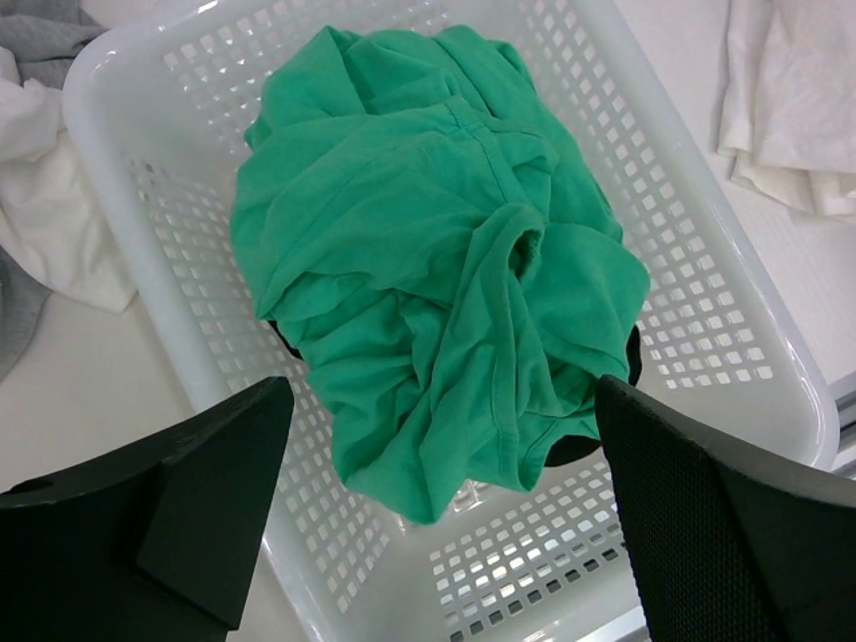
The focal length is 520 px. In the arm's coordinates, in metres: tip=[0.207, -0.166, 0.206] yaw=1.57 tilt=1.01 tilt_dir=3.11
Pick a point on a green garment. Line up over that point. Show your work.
Green garment: pixel (425, 233)
Going straight down, the gripper lands at: (432, 390)
Error right in the picture ≈ -0.003 m
Error up in the picture ≈ 0.062 m
Picture right, in the arm's axes = (cos(yaw), sin(yaw)) = (cos(1.57), sin(1.57)) = (0.001, 1.000)
Picture up, in the arm's axes = (-sin(yaw), cos(yaw)) = (-1.000, 0.001)
Move = error right · picture right + error up · picture up = -0.003 · (0.001, 1.000) + 0.062 · (-1.000, 0.001) = (-0.062, -0.003) m
New position = tip + move = (0.207, -0.166) + (-0.062, -0.003) = (0.145, -0.169) m
Distance to move = √((-0.062)² + (-0.003)²) = 0.062 m
Lined up already (within 0.02 m)? 0.062 ≥ 0.02, so no
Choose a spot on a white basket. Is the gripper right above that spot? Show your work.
White basket: pixel (162, 96)
Going straight down, the gripper lands at: (432, 390)
Error right in the picture ≈ -0.142 m
Error up in the picture ≈ 0.154 m
Picture right, in the arm's axes = (cos(yaw), sin(yaw)) = (cos(1.57), sin(1.57)) = (0.001, 1.000)
Picture up, in the arm's axes = (-sin(yaw), cos(yaw)) = (-1.000, 0.001)
Move = error right · picture right + error up · picture up = -0.142 · (0.001, 1.000) + 0.154 · (-1.000, 0.001) = (-0.154, -0.142) m
New position = tip + move = (0.207, -0.166) + (-0.154, -0.142) = (0.053, -0.308) m
Distance to move = √((-0.154)² + (-0.142)²) = 0.209 m
Lined up (within 0.02 m)? 0.209 ≥ 0.02, so no
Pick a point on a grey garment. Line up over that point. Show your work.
Grey garment: pixel (46, 32)
Going straight down, the gripper lands at: (432, 390)
Error right in the picture ≈ -0.229 m
Error up in the picture ≈ 0.212 m
Picture right, in the arm's axes = (cos(yaw), sin(yaw)) = (cos(1.57), sin(1.57)) = (0.001, 1.000)
Picture up, in the arm's axes = (-sin(yaw), cos(yaw)) = (-1.000, 0.001)
Move = error right · picture right + error up · picture up = -0.229 · (0.001, 1.000) + 0.212 · (-1.000, 0.001) = (-0.212, -0.229) m
New position = tip + move = (0.207, -0.166) + (-0.212, -0.229) = (-0.005, -0.395) m
Distance to move = √((-0.212)² + (-0.229)²) = 0.312 m
Lined up already (within 0.02 m)? 0.312 ≥ 0.02, so no
